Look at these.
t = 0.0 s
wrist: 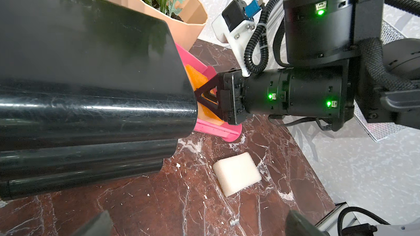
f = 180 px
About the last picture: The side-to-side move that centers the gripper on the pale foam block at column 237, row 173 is 93 mm right.
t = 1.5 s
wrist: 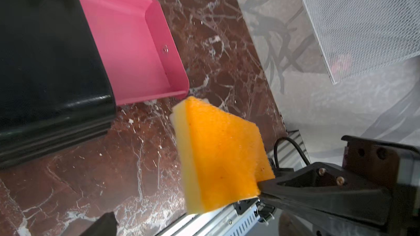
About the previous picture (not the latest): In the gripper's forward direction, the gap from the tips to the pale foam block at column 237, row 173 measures 241 mm.
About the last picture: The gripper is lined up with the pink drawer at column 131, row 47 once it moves 107 mm left and 60 mm up.
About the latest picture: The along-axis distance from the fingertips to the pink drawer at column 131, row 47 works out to 249 mm.
